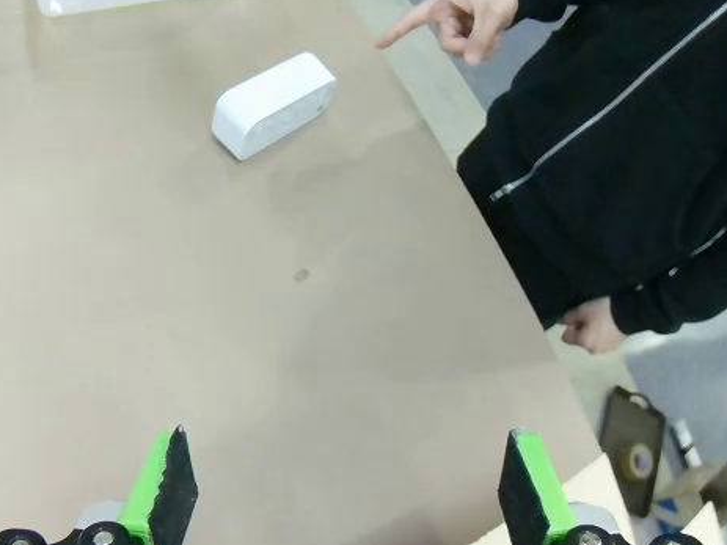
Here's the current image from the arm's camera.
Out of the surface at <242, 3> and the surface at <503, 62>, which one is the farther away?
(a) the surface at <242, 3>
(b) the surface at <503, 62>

(b) the surface at <503, 62>

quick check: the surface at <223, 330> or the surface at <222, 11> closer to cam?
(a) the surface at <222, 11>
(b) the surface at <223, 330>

(b) the surface at <223, 330>

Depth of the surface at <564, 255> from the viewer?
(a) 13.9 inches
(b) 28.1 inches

(b) 28.1 inches

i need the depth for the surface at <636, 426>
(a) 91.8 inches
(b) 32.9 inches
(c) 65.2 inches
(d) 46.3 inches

(c) 65.2 inches

